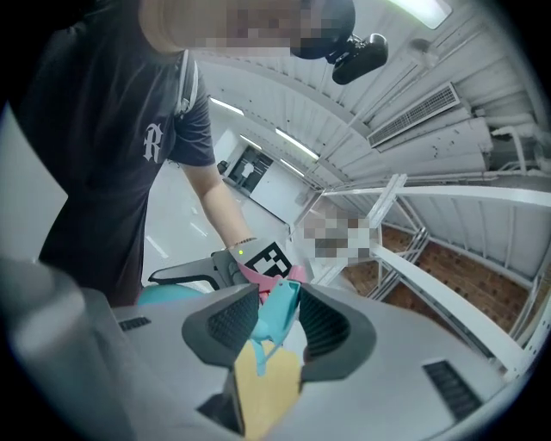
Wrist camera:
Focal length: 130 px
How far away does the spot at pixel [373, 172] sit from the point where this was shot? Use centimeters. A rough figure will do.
240 centimeters
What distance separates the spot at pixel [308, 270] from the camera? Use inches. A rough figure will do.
85 inches
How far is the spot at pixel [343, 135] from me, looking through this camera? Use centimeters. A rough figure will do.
206 centimeters
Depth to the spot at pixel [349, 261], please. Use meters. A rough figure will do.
0.83 meters
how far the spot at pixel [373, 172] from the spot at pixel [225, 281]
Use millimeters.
3338 millimeters
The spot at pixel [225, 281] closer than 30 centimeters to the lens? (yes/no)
Yes
